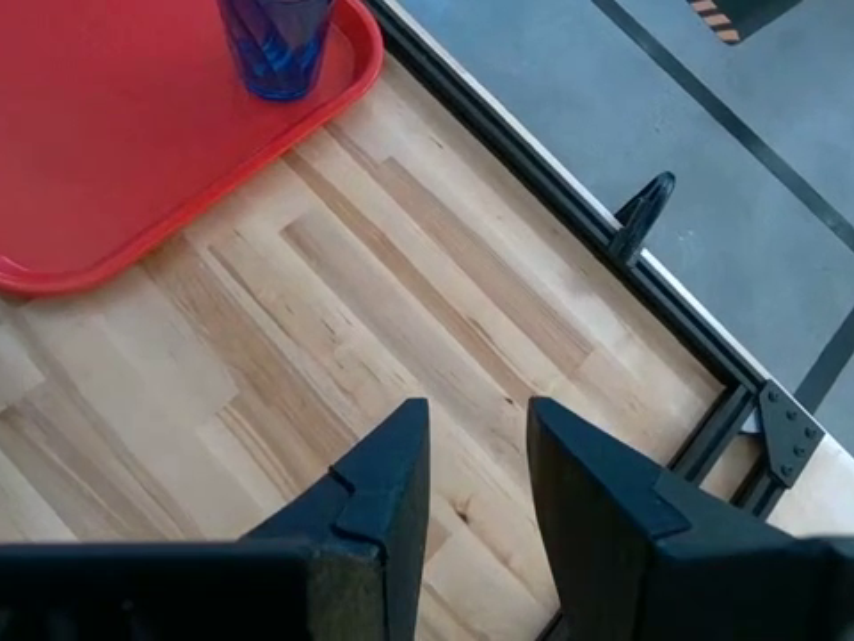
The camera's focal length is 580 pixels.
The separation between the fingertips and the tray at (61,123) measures 450 millimetres.
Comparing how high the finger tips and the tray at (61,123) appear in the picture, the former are lower.
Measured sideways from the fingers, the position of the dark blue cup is 115 millimetres left.
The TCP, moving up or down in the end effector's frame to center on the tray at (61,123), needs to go 45 millimetres up.
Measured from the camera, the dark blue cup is 379 millimetres away.
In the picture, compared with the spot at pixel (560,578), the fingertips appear higher.
